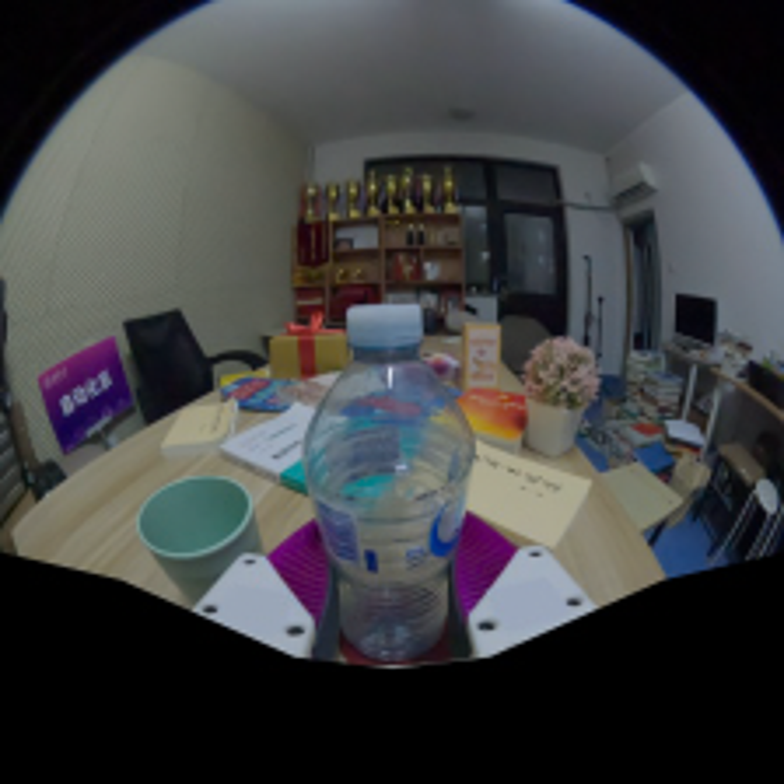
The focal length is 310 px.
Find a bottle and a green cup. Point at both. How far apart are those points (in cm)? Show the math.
Bottle: pixel (390, 453), depth ≈ 8.6 cm
Green cup: pixel (194, 526), depth ≈ 17.5 cm
Offset in the image plane ≈ 17.1 cm
Depth offset = 17.5 - 8.6 = 8.9 cm
Straight-line distance = sqrt(offset in the image plane^2 + depth offset^2) = sqrt(17.1^2 + 8.9^2) = 19.3 cm
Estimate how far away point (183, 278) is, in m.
1.63
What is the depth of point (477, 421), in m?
0.49
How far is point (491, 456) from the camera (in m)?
0.40
